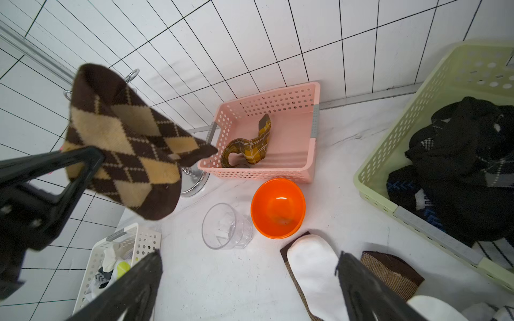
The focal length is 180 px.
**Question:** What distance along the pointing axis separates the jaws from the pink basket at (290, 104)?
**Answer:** Still 42.9 centimeters.

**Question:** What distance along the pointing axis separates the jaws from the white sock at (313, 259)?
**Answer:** Still 15.5 centimeters.

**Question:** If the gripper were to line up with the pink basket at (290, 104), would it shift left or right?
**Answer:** For the pink basket at (290, 104), it's right.

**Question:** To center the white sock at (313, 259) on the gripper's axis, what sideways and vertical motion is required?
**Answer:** Go 11.3 centimeters to the right and 20.7 centimeters down.

